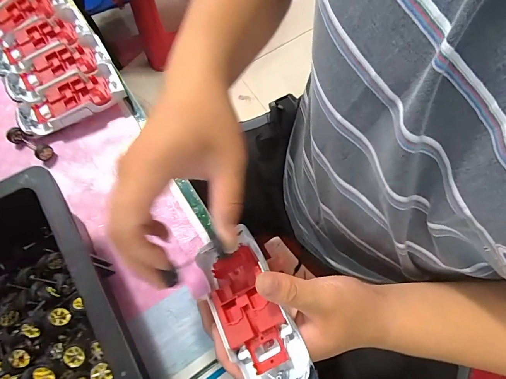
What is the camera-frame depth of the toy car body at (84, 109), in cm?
39.1
